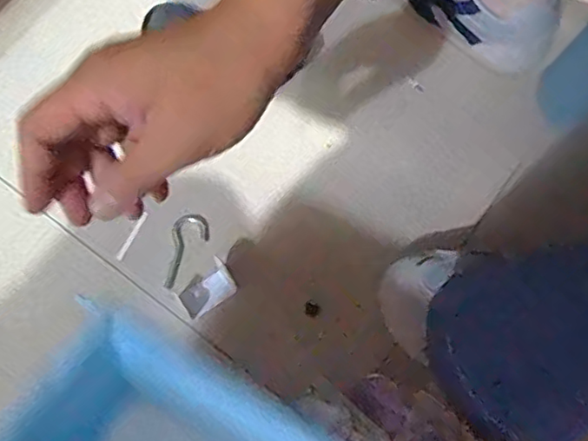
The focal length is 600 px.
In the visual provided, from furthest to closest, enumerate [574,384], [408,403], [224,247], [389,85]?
1. [389,85]
2. [224,247]
3. [408,403]
4. [574,384]

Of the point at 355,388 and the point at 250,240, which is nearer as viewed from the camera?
the point at 355,388

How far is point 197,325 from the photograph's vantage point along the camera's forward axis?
0.496 meters

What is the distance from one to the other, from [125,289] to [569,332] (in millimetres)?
340

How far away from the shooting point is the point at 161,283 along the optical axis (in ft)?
1.667

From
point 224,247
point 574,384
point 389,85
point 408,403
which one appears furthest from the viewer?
point 389,85

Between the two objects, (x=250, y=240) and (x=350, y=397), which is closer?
(x=350, y=397)

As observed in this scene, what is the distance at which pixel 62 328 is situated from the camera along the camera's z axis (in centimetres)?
49.6

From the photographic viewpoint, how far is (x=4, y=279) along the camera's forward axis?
0.515 metres

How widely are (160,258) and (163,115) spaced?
0.905ft

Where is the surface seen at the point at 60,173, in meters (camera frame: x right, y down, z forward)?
(-0.114, -0.023, 0.299)

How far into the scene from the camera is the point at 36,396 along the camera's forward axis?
0.469m

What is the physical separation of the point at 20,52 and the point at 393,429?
0.492 meters

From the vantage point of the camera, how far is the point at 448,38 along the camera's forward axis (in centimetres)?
58.0

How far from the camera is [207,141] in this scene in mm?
266

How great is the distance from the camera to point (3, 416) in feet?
1.521

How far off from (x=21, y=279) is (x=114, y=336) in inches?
3.90

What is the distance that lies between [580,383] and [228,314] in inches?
10.77

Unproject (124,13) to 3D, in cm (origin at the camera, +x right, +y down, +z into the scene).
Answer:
(-17.4, -21.3, 62.7)

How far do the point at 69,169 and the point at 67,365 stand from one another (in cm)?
23.5

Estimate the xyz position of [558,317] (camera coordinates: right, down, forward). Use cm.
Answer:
(16.9, 6.2, 37.9)

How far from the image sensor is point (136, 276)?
0.510 m
